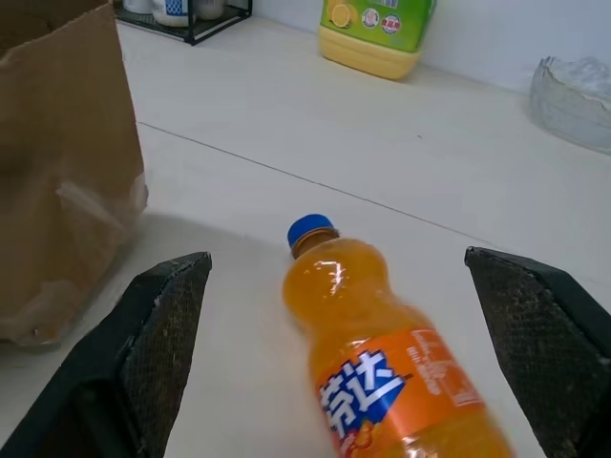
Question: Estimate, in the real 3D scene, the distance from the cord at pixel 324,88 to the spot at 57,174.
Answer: Not visible

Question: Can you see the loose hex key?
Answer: No

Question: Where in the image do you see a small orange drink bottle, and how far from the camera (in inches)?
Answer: 381,363, 5.9 inches

